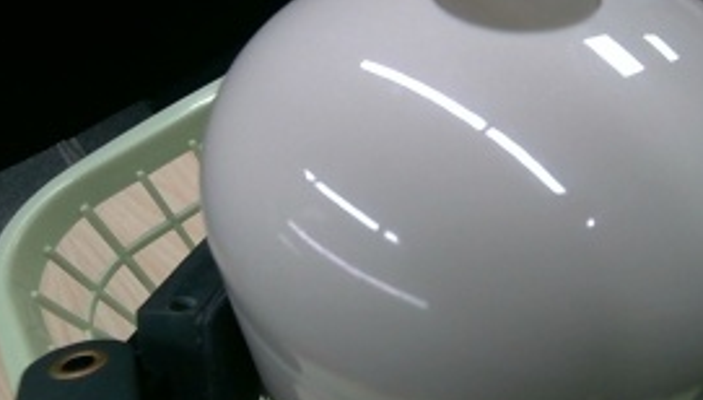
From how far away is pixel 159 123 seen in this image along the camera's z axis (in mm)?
279

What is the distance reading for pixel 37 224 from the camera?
25.3cm

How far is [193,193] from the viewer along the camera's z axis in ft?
1.538

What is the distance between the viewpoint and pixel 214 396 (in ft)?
0.241

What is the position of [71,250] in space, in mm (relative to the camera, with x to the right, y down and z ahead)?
(-212, 39, 453)

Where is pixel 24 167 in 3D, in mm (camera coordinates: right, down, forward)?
(-864, -86, 1590)

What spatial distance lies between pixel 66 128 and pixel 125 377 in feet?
4.545

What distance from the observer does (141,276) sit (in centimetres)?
29.9

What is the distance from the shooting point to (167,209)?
0.292m

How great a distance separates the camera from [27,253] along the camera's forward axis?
24.6 centimetres

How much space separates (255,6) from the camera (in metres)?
1.222

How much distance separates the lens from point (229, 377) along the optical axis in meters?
0.077

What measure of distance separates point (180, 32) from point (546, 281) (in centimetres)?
129.6

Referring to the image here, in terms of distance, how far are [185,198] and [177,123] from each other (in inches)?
7.79

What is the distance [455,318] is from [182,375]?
0.136ft

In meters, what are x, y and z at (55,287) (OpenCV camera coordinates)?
(-0.216, 0.064, 0.438)
